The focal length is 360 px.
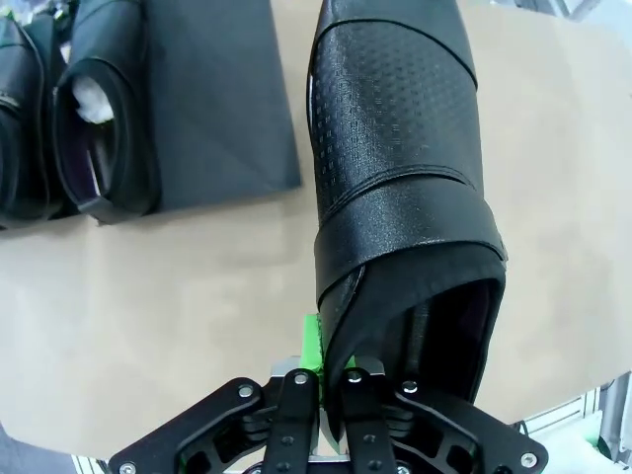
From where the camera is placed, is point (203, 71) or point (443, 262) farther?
point (203, 71)

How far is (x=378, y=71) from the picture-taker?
134 mm

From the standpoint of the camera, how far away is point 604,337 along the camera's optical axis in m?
0.379

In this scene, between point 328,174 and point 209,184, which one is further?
point 209,184

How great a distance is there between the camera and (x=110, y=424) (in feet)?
1.162

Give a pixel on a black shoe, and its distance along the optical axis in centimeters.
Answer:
(394, 147), 12.1 centimeters

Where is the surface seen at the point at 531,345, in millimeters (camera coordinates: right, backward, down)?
(271, -377, 131)

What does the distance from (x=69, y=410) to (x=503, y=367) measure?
21.98 inches

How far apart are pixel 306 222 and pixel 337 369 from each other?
0.929ft

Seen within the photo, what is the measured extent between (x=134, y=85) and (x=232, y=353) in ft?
0.935

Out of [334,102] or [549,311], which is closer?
[334,102]

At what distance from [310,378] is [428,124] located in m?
0.100

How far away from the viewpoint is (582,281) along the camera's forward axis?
38.5cm

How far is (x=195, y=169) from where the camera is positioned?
0.319 meters

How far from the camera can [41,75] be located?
279mm

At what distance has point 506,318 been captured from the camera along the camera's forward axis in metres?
0.379

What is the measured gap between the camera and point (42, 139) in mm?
279

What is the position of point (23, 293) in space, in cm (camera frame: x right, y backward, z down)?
(-39.8, -36.5, 7.2)
